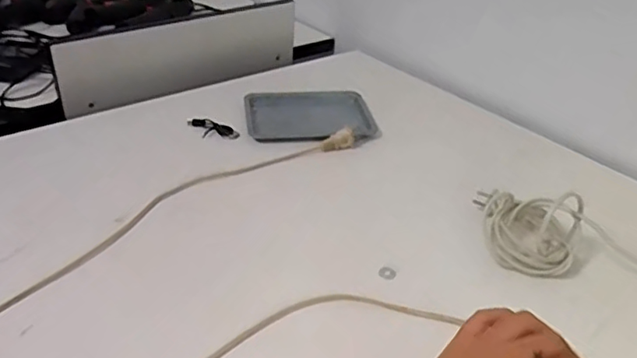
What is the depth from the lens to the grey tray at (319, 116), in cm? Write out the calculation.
Opposite edges: (245, 117), (372, 114)
True size across the line of sight ≈ 17.2 cm
Size in the image = sqrt((372 - 245)^2 + (117 - 114)^2) = 127 px
Focal length ≈ 580 px
Distance from the camera = focal length * true size / size in the image = 580 * 17.2 / 127 = 78.6 cm
